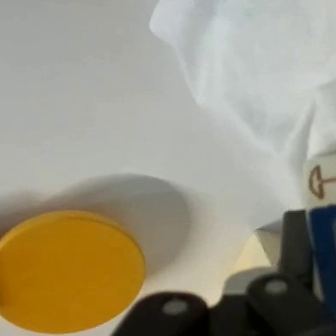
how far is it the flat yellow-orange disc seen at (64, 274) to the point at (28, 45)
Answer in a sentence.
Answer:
The distance of the flat yellow-orange disc seen at (64, 274) from the point at (28, 45) is about 4.4 in.
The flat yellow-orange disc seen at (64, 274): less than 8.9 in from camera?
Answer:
no
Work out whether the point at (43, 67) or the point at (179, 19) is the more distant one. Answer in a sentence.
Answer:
In terms of distance to the camera, between the point at (43, 67) and the point at (179, 19) the larger belongs to the point at (43, 67).
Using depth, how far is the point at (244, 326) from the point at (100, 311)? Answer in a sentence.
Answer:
The Euclidean distance from the point at (244, 326) to the point at (100, 311) measures 9.0 in.
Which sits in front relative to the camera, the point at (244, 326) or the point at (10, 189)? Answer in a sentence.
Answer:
Of the point at (244, 326) and the point at (10, 189), the shallower in depth is the point at (244, 326).
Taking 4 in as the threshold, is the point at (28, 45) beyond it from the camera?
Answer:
yes
